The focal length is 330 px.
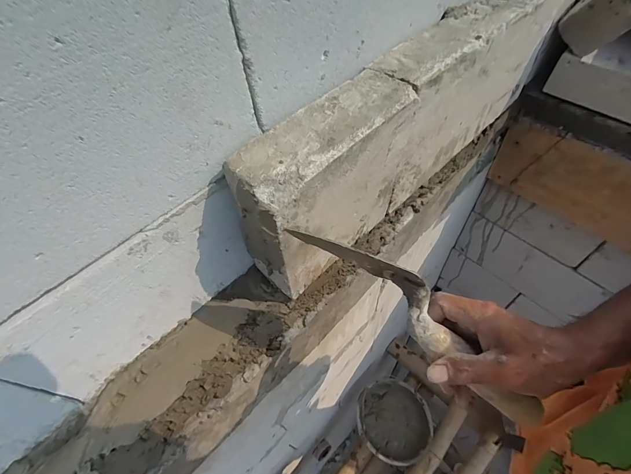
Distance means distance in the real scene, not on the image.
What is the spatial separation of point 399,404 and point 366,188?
1.140 meters

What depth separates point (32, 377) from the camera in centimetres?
30.7

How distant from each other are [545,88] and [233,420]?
32.77 inches

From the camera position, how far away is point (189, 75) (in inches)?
10.11

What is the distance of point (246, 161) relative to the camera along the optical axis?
0.301m

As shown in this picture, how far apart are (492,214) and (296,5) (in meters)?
0.851

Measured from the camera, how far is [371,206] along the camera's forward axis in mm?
444

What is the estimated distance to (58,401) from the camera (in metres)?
0.345

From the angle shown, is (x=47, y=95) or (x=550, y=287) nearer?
(x=47, y=95)

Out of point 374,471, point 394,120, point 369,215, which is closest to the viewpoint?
point 394,120

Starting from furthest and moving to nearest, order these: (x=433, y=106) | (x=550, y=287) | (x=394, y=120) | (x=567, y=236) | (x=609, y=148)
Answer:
(x=550, y=287) → (x=567, y=236) → (x=609, y=148) → (x=433, y=106) → (x=394, y=120)

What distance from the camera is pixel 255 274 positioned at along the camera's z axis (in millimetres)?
459

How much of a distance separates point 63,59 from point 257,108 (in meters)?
0.157

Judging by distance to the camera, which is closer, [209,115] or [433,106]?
[209,115]

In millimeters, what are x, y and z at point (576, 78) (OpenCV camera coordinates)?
(490, -298, 618)

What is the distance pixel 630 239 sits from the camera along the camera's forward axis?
70.6cm

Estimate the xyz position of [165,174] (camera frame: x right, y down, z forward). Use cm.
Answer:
(-13.2, -5.5, 28.9)

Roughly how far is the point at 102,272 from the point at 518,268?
106.8 centimetres

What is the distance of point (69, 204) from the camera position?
0.806ft

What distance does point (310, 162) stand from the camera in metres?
0.298

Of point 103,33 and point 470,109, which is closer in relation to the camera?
point 103,33

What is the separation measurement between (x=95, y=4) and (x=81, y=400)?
1.276 feet

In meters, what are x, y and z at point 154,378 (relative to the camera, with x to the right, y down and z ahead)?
(-0.191, 0.167, 0.390)
